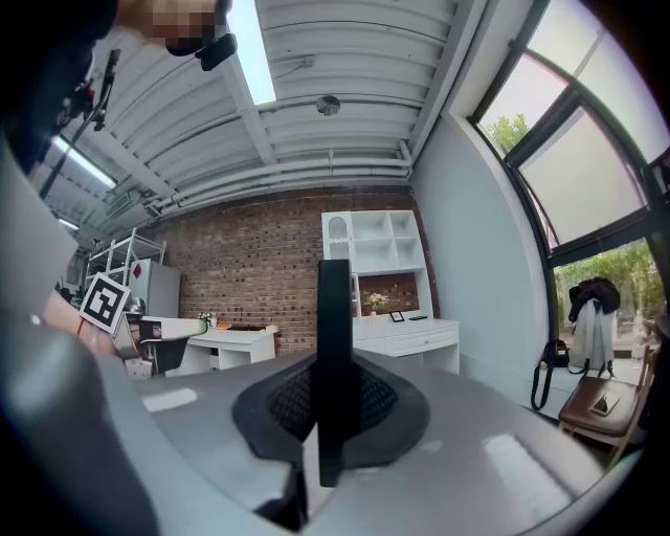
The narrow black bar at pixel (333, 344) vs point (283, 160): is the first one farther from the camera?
No
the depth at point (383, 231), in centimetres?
Maybe 169.0 cm.
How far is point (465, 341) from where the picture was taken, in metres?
1.174 m, roughly.
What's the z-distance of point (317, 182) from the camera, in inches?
72.1 in from the camera.
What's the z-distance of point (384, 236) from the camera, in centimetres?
It's roughly 167.5 cm from the lens.
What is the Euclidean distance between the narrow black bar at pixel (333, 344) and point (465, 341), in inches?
Estimated: 69.9 in.
